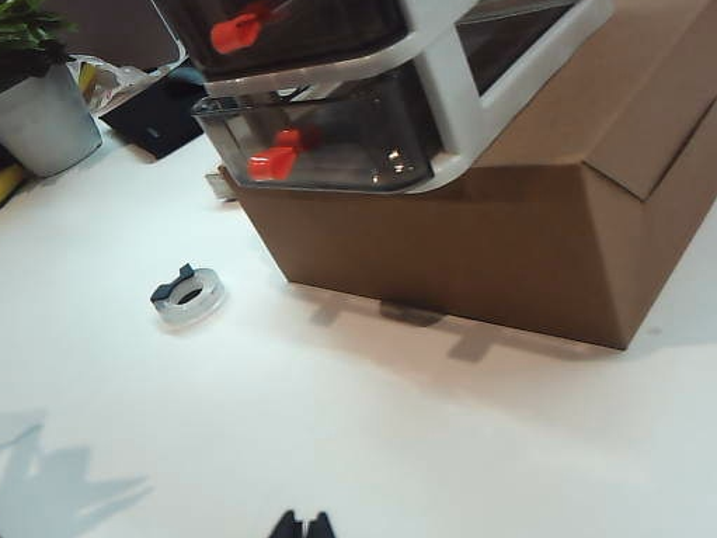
From the look of it, the spot at pixel (710, 327) is 0.255 meters from the camera.
The depth at the spot at pixel (416, 273) is 0.322 meters.
The range from the camera to the spot at pixel (174, 510) is 0.300 meters.
Depth-wise, of the spot at pixel (661, 336) and the spot at pixel (385, 34), the nearer is the spot at pixel (385, 34).
The depth of the spot at pixel (167, 294) is 0.451 meters.
As the crow flies, the spot at pixel (385, 34) to the spot at pixel (320, 211) is 0.131 meters.
The spot at pixel (320, 211) has a depth from the camera of 0.339 meters.
